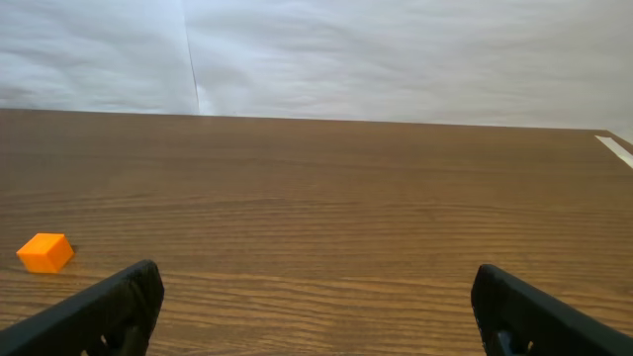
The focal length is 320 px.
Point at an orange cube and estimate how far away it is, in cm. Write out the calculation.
Position in the image: (45, 251)
Edges: (33, 237), (61, 269)
Span in pixels = sqrt((61 - 33)**2 + (269 - 237)**2) = 43 px
Actual span ~ 4.0 cm
Distance = focal length * actual span / span in pixels = 320 * 4.0 / 43 = 29.8 cm
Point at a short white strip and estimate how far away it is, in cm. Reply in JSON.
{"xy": [615, 148], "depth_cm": 57.2}
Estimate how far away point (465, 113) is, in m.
0.63
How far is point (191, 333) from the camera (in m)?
0.26
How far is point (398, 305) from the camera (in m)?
0.29
